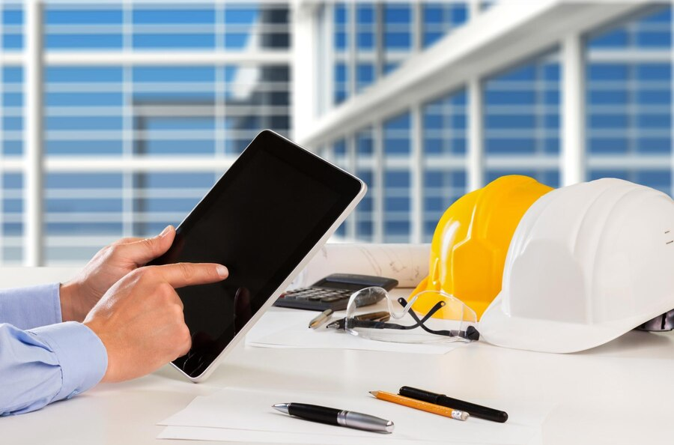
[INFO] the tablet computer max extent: 10 inches.
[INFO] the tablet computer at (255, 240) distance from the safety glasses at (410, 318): 10 inches.
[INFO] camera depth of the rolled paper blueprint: 59 inches.
